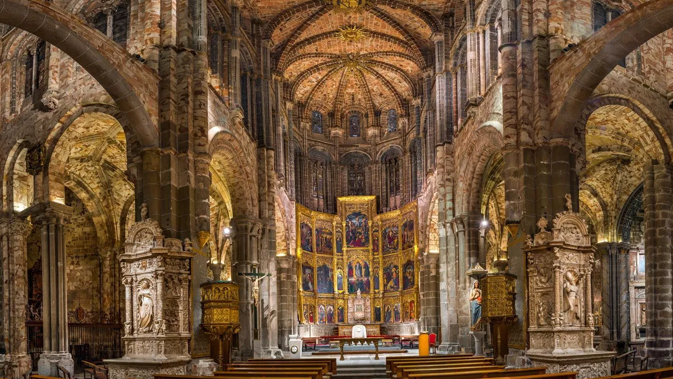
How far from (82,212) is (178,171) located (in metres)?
13.8

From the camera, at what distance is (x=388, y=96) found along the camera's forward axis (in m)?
43.8

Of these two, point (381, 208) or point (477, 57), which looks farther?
point (381, 208)

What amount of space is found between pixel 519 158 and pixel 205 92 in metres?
8.43

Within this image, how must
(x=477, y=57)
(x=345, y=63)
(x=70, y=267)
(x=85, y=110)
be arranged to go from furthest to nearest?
(x=345, y=63)
(x=70, y=267)
(x=477, y=57)
(x=85, y=110)

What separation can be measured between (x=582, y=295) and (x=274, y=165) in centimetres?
1665

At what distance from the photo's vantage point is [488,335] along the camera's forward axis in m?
26.0

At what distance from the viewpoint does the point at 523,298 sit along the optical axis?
18213 mm

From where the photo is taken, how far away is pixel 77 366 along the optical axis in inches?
1070

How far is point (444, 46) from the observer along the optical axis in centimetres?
3136

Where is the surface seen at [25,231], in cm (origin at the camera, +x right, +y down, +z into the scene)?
(-931, 126, 2326)

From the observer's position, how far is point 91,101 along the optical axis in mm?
20914

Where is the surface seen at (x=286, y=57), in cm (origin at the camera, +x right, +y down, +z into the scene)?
(-227, -599, 3477)

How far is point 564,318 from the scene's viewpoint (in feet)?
55.0

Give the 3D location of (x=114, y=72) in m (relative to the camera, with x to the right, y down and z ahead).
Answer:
(-5.20, -2.74, 18.02)

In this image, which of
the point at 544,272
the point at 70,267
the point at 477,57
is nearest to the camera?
the point at 544,272

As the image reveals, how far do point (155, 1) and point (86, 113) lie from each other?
141 inches

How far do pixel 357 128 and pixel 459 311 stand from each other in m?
20.5

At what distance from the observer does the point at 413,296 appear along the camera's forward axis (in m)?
40.0

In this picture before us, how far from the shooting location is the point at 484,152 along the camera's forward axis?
957 inches

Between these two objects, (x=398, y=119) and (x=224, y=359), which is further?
(x=398, y=119)

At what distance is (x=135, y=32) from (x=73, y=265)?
14383 mm

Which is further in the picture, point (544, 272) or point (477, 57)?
point (477, 57)
